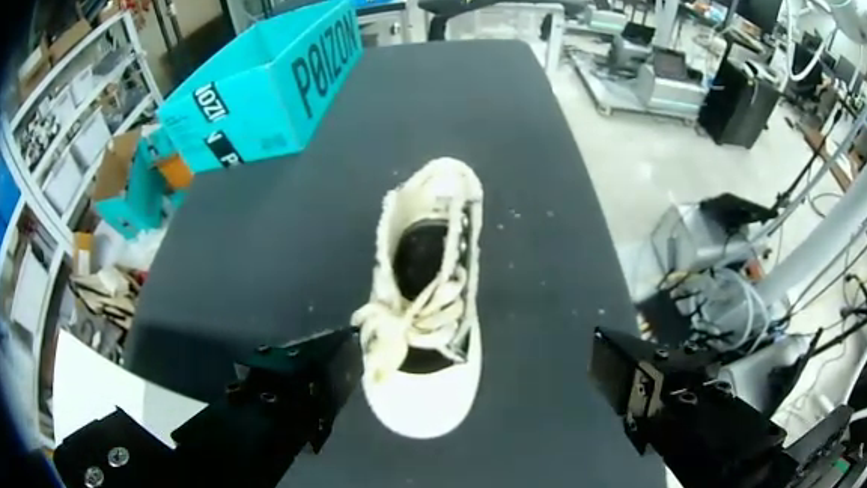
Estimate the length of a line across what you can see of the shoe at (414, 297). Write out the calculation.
Actual size ≈ 7.6 cm
Edges: (371, 297), (475, 298)
Apparent size = √((475 - 371)² + (298 - 297)²) = 104 px
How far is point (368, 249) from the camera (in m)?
0.32
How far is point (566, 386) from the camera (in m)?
0.24
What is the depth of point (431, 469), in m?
0.20
